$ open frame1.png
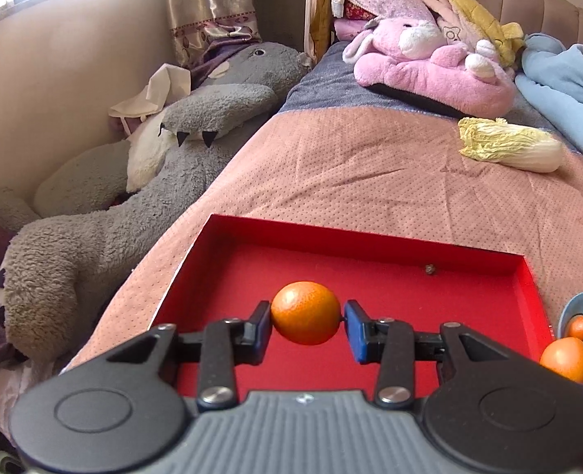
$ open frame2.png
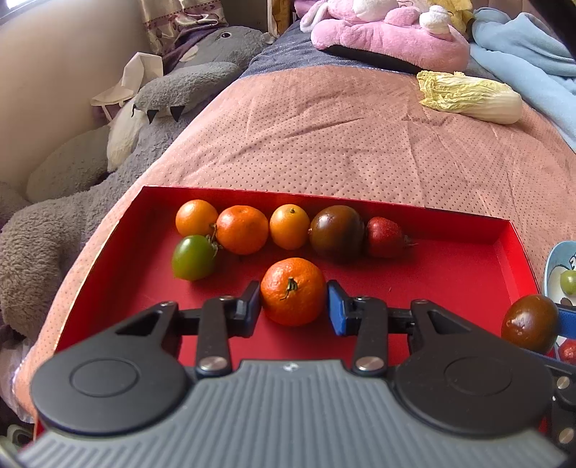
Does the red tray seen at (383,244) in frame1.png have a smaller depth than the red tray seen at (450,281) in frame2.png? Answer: No.
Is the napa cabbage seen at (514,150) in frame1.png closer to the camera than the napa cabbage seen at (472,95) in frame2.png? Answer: No.
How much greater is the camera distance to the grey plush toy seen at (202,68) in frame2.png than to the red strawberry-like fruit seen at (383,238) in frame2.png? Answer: 21.0 inches.
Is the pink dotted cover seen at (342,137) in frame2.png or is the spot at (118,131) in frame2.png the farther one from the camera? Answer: The spot at (118,131) in frame2.png.
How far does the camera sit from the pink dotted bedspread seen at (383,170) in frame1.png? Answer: 15.2 inches.
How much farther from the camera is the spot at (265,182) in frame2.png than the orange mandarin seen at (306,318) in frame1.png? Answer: 4.5 inches.
